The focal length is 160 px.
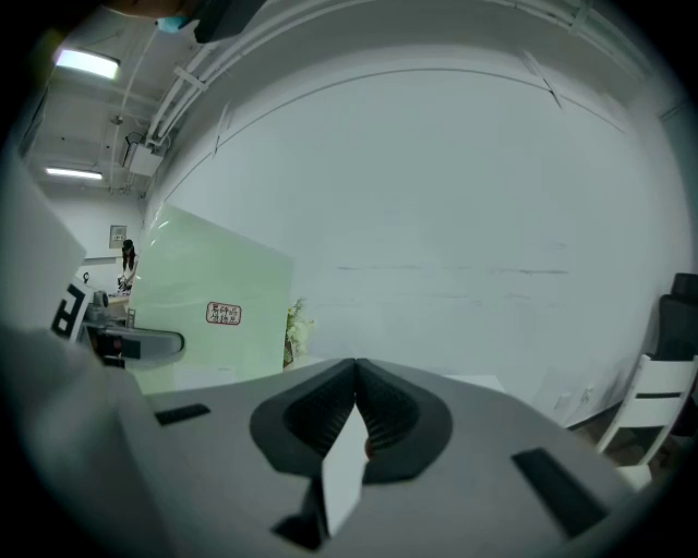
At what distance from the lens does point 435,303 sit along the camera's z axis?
1.878 feet

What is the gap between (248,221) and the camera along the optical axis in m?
0.864

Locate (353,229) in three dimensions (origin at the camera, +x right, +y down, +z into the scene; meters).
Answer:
(0.012, -0.192, 0.658)

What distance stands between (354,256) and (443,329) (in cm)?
45.2

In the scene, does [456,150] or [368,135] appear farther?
[368,135]

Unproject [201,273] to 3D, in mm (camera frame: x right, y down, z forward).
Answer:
(-204, -5, 179)

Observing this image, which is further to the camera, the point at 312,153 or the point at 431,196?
the point at 312,153

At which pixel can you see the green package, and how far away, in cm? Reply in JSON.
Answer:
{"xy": [208, 316], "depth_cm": 18.5}

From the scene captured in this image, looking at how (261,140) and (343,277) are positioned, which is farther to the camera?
(261,140)

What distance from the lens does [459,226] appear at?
53.0 cm

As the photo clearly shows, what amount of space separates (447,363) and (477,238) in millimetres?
500

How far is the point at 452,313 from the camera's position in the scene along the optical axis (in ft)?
1.820

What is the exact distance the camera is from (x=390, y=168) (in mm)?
595

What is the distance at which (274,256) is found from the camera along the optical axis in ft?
0.909

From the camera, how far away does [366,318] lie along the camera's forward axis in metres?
0.661

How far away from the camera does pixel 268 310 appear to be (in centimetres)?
26.4

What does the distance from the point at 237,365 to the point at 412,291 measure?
57.2 centimetres

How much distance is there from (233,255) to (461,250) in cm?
66.6
